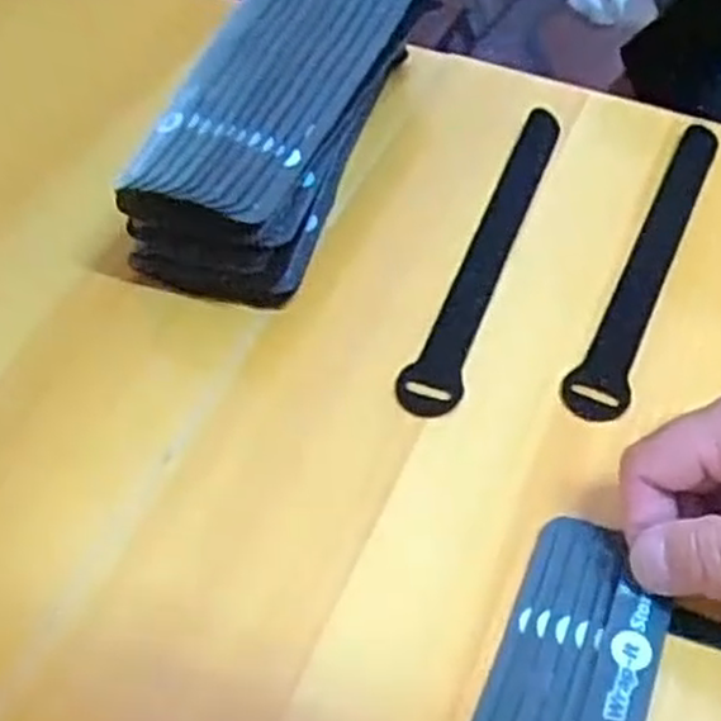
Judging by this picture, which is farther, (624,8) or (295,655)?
(624,8)

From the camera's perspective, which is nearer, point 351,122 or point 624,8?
point 351,122

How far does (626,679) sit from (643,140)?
29.0cm

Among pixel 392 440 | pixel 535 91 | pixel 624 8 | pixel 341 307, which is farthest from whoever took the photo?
pixel 624 8

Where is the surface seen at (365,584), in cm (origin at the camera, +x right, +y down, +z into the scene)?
(0.2, 8.0, 33.9)

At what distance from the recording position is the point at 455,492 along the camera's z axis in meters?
0.360

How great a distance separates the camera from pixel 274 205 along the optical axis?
389 millimetres

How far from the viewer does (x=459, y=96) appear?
0.525 meters

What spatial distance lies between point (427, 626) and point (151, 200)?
0.645ft

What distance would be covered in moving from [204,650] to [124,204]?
18.1 cm

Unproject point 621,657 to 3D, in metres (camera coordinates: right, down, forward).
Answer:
(0.086, 0.097, 0.308)

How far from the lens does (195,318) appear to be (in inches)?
16.40

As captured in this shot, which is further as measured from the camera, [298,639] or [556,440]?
[556,440]

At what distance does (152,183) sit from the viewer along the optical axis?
38.6cm

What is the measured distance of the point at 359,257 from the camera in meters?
0.444

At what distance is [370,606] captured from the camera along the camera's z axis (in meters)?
0.335

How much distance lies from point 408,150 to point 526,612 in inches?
10.50

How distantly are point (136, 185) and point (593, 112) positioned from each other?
247 millimetres

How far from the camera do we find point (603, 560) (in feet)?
1.080

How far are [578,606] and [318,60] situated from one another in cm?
26.0

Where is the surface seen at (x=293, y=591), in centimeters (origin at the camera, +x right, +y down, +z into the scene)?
(-2.3, 8.1, 33.6)

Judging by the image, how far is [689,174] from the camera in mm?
477

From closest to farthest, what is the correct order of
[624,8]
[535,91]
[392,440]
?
[392,440] < [535,91] < [624,8]
